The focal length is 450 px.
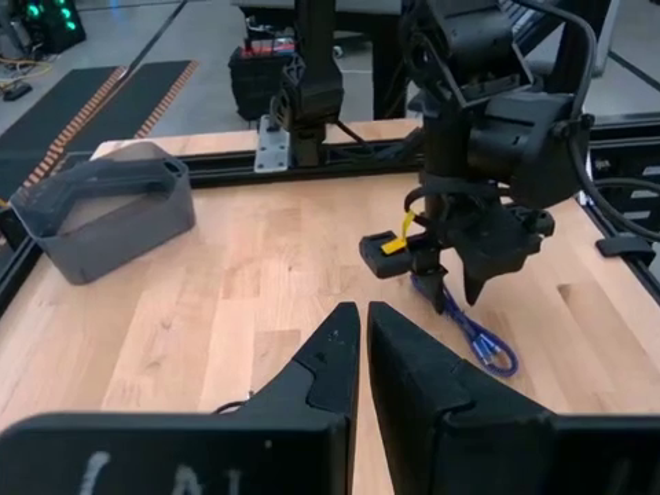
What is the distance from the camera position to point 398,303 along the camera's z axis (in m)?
0.49

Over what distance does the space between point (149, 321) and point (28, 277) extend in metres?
0.20

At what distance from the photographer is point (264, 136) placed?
74.5cm

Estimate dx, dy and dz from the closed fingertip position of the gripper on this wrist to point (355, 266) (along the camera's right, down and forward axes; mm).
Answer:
(23, 2, 426)

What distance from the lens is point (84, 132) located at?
2.73 meters

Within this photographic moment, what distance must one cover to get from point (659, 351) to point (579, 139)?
0.26 meters

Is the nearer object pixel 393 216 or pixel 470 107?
pixel 470 107

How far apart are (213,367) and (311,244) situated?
0.669 feet

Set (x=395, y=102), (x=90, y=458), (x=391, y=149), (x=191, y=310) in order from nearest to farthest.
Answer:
1. (x=90, y=458)
2. (x=191, y=310)
3. (x=391, y=149)
4. (x=395, y=102)

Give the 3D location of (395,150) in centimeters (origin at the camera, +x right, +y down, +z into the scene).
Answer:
(9.9, -14.7, 68.0)

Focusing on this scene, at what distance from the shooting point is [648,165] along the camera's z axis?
0.69 m

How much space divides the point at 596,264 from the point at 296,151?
42.2 cm

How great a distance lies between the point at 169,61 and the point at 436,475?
412.4 cm

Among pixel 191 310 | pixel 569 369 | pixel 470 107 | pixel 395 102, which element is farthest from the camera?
pixel 395 102

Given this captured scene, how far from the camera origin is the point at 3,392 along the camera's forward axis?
426 millimetres

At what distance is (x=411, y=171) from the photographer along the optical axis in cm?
68.1

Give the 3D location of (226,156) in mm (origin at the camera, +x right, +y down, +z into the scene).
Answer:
(-168, -147, 717)

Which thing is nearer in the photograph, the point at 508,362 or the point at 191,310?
the point at 508,362

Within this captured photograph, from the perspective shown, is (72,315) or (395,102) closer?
(72,315)

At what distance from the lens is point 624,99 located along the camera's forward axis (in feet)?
9.00

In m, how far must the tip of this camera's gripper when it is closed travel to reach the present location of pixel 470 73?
0.28

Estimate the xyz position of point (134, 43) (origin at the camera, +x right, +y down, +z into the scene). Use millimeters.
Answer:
(-1809, -1883, 4055)

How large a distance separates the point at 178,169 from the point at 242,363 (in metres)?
0.30

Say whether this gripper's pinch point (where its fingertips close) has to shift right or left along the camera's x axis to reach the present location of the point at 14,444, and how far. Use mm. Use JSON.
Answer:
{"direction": "left", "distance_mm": 33}

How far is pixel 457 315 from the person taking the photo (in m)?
0.46

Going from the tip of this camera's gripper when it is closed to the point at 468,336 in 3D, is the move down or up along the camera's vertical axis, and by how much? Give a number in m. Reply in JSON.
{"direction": "down", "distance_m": 0.068}

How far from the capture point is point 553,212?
59.1cm
